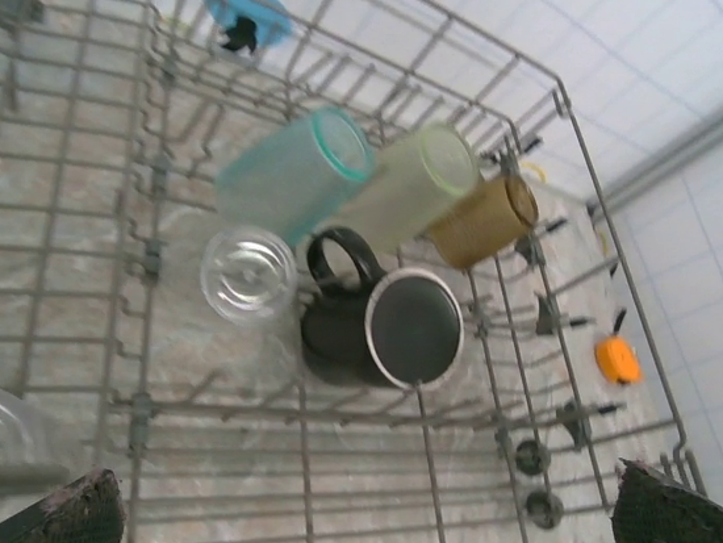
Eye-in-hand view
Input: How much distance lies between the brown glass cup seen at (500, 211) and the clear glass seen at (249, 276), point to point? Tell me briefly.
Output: Approximately 237 mm.
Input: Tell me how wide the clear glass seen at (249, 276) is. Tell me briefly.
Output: Approximately 55 mm.
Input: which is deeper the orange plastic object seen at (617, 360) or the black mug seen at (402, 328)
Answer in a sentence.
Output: That's the orange plastic object.
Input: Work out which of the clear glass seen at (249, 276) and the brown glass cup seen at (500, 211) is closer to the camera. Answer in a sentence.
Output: Pretty sure it's the clear glass.
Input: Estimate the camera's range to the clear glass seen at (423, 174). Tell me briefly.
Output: Roughly 361 mm from the viewpoint.
